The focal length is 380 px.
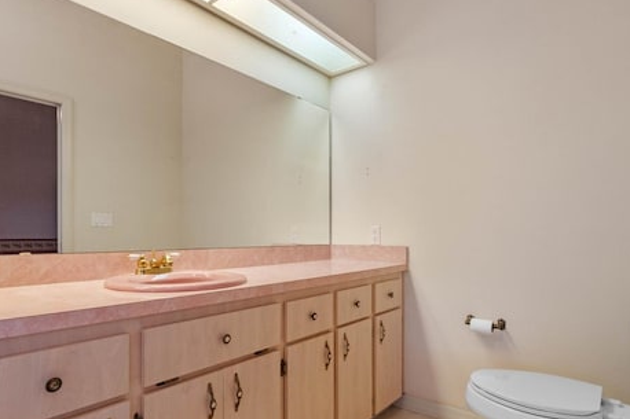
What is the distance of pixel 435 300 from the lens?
6.92 feet

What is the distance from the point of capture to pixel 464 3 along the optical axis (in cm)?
213

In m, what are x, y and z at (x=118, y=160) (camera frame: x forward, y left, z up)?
(1.54, 0.79, 0.19)

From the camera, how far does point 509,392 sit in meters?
1.42

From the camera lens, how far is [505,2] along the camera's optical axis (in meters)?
2.01

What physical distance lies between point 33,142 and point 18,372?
33.9 inches

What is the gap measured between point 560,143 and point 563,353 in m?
0.97

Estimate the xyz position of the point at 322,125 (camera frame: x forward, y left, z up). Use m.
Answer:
(2.59, -0.05, 0.55)

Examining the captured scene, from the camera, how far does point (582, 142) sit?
175cm

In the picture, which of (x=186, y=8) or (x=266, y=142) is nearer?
(x=186, y=8)

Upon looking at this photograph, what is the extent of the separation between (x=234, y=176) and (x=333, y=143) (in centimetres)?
80

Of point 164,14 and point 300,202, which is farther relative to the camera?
point 300,202

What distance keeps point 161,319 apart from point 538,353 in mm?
1724

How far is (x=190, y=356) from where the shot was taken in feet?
3.44

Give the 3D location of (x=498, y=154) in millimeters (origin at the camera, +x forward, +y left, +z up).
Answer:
(1961, -916, 266)

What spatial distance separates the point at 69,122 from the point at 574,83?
2.11 m

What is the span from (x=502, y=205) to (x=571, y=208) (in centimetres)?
28

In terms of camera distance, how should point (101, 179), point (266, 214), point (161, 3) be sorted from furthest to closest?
point (266, 214) → point (161, 3) → point (101, 179)

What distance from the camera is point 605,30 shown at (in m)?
1.74

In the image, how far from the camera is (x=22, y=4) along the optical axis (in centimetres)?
131

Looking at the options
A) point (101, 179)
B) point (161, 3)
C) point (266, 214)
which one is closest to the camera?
point (101, 179)

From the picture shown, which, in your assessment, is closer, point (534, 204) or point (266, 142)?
point (534, 204)

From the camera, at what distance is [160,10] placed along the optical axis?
5.77 feet
